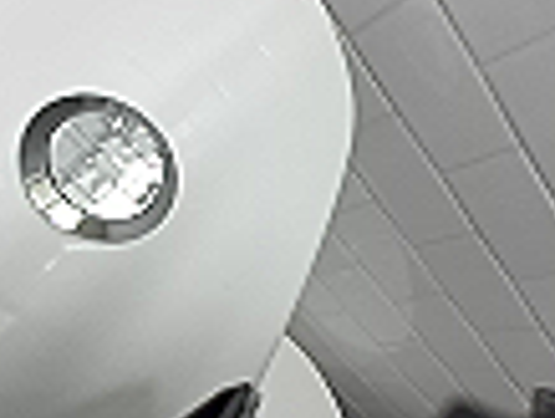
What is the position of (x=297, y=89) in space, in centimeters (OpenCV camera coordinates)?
(1.3, -7.4, 28.7)

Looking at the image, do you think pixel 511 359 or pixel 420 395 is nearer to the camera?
pixel 511 359

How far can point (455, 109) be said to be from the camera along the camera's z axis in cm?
38.6

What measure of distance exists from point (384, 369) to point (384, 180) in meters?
0.353

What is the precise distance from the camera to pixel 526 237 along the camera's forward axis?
42.6cm

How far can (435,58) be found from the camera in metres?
0.369

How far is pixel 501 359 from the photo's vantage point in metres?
0.547

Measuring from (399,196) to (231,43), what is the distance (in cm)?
27.2

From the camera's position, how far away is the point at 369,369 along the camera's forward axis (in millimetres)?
699

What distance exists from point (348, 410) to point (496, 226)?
52.7 centimetres

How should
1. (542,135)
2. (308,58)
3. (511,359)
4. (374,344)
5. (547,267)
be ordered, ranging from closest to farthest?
(308,58) < (542,135) < (547,267) < (511,359) < (374,344)

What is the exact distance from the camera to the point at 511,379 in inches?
22.16

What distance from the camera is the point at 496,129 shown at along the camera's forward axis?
14.96 inches

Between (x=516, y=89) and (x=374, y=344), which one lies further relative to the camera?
(x=374, y=344)

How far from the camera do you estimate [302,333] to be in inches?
28.39

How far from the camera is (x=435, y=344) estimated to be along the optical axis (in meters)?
0.587

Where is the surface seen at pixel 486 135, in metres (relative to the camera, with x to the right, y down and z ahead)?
(0.180, -0.064, 0.386)

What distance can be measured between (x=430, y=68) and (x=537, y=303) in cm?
28.0

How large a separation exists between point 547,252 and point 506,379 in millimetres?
231

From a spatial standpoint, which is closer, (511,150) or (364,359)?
(511,150)

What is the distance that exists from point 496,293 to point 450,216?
0.369ft

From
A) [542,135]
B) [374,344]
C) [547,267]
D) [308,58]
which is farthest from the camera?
[374,344]

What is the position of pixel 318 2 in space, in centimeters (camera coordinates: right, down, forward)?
(3.0, -14.9, 33.3)
